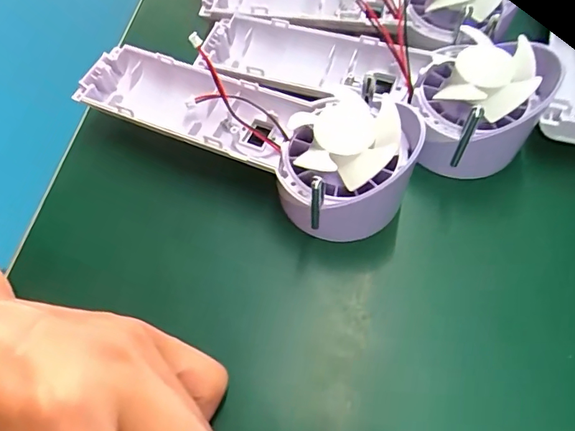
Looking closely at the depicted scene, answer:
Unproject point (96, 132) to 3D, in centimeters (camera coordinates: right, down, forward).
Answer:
(-10.8, -4.7, 26.7)

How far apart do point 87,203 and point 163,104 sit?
0.08m

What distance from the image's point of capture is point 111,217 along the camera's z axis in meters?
0.28

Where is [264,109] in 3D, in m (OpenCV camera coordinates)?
(-0.011, -0.052, 0.232)

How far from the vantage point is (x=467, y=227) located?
25.1cm

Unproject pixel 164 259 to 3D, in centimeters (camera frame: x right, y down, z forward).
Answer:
(-7.2, 2.6, 27.7)

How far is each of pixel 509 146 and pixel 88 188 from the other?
0.747 feet

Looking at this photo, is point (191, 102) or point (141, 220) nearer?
point (191, 102)

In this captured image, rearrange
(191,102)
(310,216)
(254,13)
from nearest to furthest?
(310,216) → (191,102) → (254,13)

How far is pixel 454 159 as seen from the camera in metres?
0.23

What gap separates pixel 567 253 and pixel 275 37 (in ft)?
0.65

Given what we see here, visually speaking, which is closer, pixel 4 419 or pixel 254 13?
pixel 4 419

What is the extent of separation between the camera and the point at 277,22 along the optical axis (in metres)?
0.26

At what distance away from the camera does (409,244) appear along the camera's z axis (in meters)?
0.25

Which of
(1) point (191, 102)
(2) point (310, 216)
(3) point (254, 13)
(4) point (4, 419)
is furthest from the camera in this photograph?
(3) point (254, 13)

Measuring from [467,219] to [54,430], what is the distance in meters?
0.21

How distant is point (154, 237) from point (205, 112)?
0.264 ft

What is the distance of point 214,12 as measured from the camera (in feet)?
0.88

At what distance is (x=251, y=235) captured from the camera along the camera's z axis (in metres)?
0.26

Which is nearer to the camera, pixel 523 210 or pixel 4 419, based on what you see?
pixel 4 419

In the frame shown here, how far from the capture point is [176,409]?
141 mm

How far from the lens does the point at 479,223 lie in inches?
9.83

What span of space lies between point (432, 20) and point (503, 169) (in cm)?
9.2
